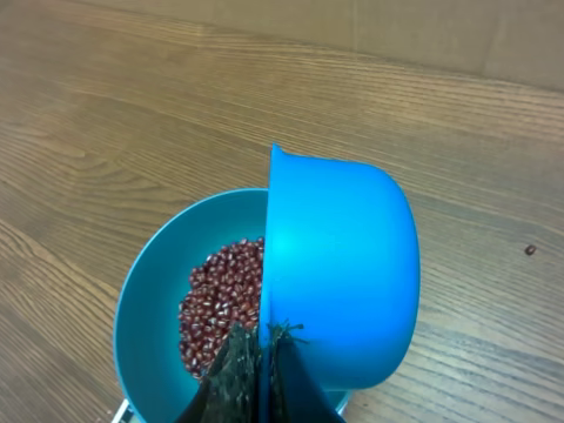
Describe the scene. A teal bowl holding small dark red beans sits on a brown wood-grained surface. A bright blue scoop-like tool extends over the bowl from the bottom of the view, and a single bean lies on the surface to the right.
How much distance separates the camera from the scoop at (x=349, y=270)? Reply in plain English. Approximately 0.099 m.
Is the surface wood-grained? Yes, it is
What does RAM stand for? Random access memory
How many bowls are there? One bowl
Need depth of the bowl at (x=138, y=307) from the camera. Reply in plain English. It's 0.265 m away.
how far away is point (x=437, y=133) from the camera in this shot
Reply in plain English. 0.384 m.
